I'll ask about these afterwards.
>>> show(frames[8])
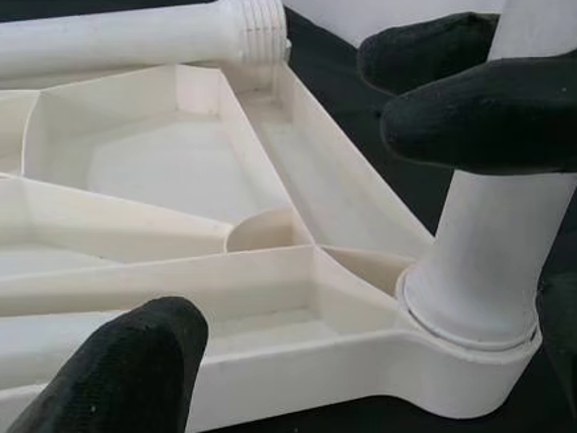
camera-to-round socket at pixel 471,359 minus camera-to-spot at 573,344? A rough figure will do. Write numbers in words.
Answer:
eleven centimetres
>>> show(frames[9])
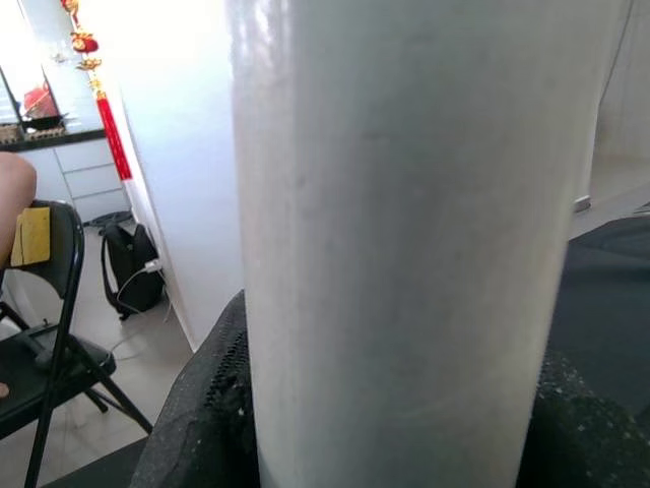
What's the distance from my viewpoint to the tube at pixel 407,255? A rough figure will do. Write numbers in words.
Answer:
five centimetres
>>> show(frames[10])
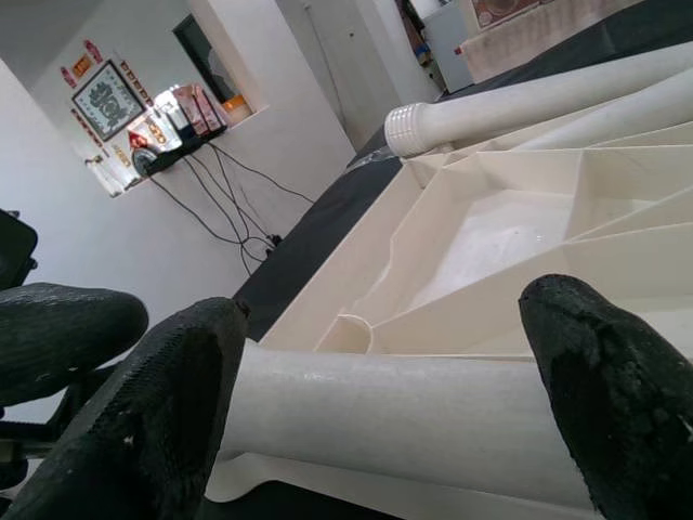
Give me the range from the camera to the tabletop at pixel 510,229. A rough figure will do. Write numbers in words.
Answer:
thirty centimetres
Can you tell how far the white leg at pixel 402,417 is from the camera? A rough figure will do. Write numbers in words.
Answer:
fifteen centimetres
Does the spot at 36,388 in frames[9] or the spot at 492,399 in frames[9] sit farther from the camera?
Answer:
the spot at 36,388 in frames[9]
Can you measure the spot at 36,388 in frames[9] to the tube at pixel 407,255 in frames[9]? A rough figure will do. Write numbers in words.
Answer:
one hundred nine centimetres
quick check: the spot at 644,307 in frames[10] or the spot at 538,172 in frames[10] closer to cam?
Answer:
the spot at 644,307 in frames[10]
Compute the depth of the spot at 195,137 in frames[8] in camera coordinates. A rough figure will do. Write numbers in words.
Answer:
thirty-eight centimetres
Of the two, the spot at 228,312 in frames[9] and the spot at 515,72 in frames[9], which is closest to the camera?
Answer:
the spot at 515,72 in frames[9]
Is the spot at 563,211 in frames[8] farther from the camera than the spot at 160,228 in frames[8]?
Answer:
no
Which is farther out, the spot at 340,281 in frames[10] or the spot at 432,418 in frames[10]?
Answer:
the spot at 340,281 in frames[10]
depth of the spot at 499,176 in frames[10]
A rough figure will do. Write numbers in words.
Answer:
thirty-five centimetres
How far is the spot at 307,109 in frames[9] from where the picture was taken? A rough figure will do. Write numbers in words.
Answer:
five centimetres
